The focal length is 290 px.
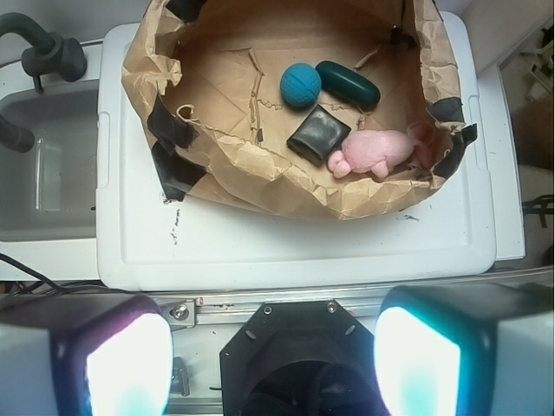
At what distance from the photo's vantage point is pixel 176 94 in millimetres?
307

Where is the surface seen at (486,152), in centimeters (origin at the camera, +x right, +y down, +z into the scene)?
(24.0, -6.4, 29.2)

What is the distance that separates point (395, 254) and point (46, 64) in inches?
17.67

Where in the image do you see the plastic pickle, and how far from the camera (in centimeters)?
(348, 83), 28.2 centimeters

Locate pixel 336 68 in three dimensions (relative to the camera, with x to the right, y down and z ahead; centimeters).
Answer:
(7.4, -14.7, 28.6)

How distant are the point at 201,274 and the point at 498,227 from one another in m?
0.319

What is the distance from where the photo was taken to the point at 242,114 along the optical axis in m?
0.306

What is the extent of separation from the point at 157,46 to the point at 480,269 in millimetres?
370

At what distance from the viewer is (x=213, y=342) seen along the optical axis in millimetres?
297

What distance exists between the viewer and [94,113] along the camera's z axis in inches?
13.64

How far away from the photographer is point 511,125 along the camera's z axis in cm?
29.5

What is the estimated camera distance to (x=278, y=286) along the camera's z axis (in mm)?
292

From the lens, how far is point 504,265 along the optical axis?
0.289 m

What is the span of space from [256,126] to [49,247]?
0.282 m

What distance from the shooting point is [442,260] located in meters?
0.288
